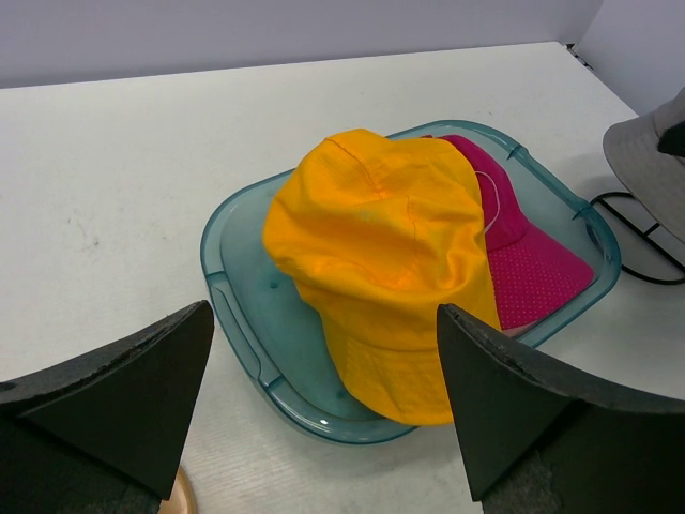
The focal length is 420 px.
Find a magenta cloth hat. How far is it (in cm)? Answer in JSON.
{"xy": [536, 272], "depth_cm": 35.8}
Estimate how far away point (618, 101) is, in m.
0.697
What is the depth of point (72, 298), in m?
0.393
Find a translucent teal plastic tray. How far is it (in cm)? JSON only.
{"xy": [272, 329], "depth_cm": 39.6}
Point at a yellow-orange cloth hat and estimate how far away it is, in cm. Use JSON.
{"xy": [375, 225], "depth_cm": 28.6}
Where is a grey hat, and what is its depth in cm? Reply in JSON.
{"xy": [645, 145], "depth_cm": 40.7}
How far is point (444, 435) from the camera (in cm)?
36.2
